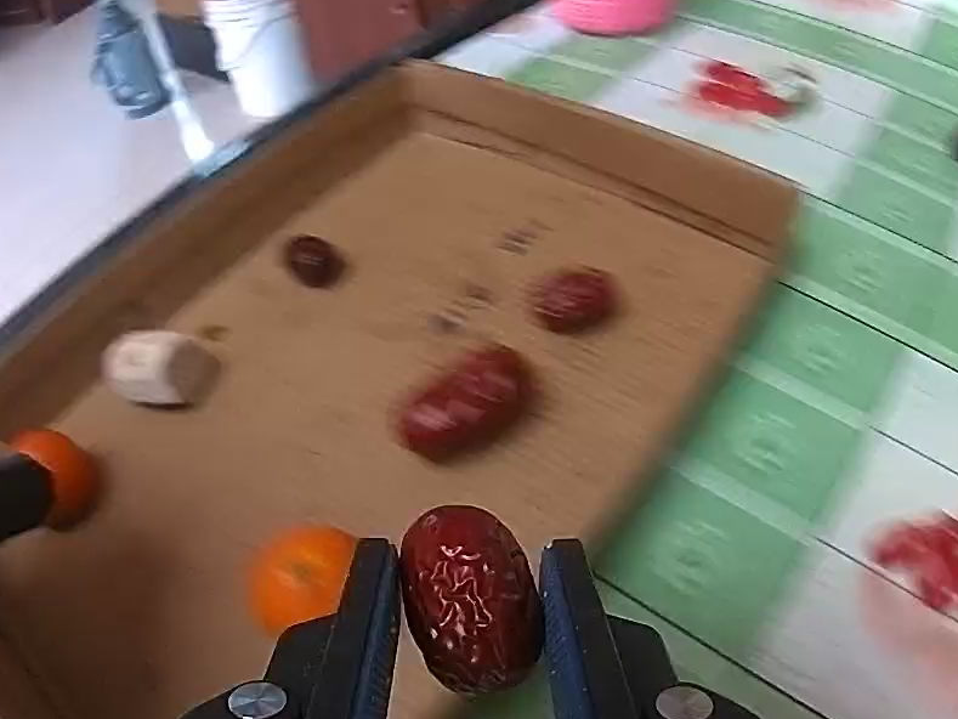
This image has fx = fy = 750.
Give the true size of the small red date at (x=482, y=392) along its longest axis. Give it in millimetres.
Roughly 43 millimetres
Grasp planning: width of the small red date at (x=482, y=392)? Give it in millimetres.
Roughly 25 millimetres
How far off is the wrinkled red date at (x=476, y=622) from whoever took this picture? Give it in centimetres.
Roughly 11 centimetres
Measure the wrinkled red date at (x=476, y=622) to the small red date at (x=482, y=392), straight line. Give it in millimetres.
Roughly 113 millimetres
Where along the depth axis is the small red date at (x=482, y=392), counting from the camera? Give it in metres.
Roughly 0.22 metres
